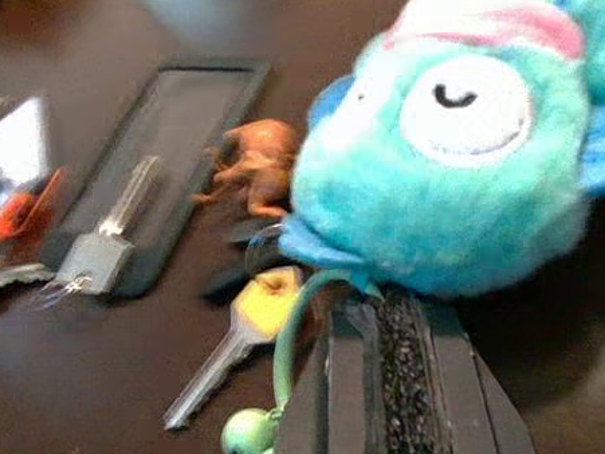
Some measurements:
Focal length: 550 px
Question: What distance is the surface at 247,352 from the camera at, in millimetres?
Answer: 143

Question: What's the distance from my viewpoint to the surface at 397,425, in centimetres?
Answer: 7.3

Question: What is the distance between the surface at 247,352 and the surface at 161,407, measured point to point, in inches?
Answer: 1.1

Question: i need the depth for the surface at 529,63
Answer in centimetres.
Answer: 10.0

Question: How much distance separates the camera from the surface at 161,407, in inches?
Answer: 5.7

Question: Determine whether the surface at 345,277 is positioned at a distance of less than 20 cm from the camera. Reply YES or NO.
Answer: YES

